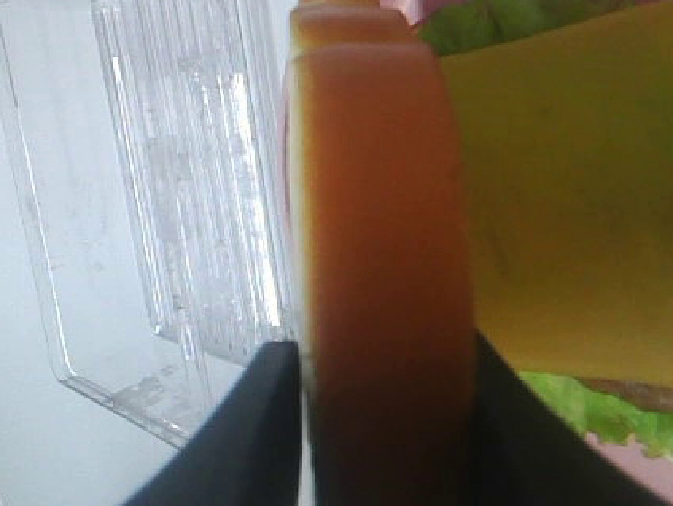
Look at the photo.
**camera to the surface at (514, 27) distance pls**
Measured from the camera, the surface at (514, 27) is 180 millimeters away.

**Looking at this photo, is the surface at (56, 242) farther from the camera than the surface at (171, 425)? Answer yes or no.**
Yes

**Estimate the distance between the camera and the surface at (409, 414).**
Measured from the camera, the surface at (409, 414) is 94 millimeters away.

